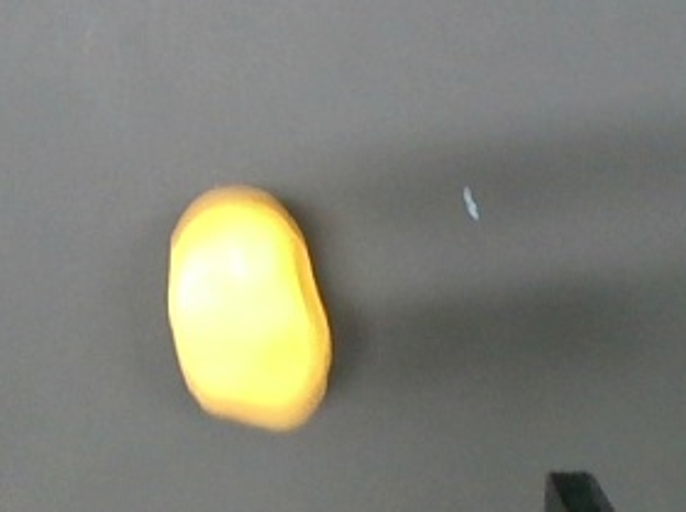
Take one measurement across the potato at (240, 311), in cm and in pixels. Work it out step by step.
Actual size ~ 6.0 cm
Edges: (169, 330), (320, 292)
Size in the image = sqrt((320 - 169)**2 + (330 - 292)**2) = 156 px
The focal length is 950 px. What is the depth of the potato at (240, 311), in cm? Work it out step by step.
Depth = focal length * actual size / size in the image = 950 * 6.0 / 156 = 36.5 cm
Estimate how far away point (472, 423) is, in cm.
41.3
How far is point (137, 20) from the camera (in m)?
0.382
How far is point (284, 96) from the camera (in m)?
0.388
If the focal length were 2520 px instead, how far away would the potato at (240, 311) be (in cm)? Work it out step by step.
Depth = focal length * actual size / size in the image = 2520 * 6.0 / 156 = 96.9 cm
